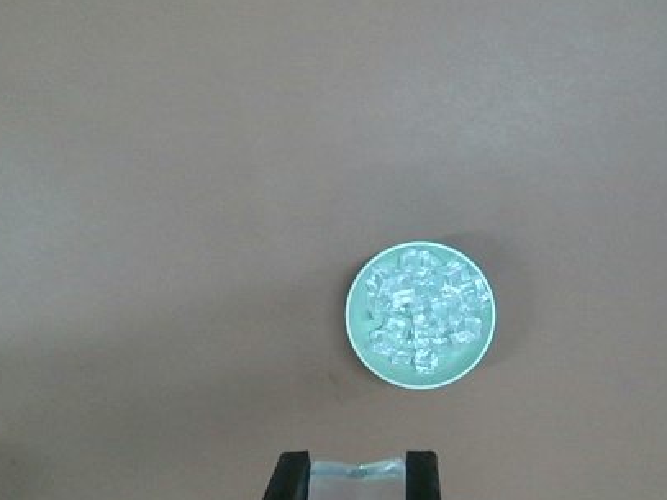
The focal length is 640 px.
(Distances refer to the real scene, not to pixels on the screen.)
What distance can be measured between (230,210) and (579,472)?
43.4 cm

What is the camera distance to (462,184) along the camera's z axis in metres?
0.597

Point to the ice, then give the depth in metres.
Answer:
[426,307], 0.580 metres

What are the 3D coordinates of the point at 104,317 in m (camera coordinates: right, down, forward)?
(-0.227, 0.067, 0.657)

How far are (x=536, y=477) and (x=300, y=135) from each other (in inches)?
16.22

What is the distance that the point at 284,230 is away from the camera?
0.624 m

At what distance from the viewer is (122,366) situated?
0.660 meters

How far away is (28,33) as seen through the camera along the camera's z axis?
0.635 m

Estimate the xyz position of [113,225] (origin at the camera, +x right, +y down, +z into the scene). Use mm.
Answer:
(-213, -24, 645)

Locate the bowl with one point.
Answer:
[356, 328]

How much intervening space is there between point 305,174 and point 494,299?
0.218m

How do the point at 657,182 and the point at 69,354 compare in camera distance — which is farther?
the point at 69,354

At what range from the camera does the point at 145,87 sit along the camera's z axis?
2.054ft

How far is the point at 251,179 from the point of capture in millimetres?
623

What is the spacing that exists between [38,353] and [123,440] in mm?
123

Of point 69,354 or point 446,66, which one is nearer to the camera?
point 446,66

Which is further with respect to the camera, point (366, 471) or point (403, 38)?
point (403, 38)

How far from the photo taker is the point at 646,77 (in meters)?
0.564

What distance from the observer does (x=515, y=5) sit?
573 mm
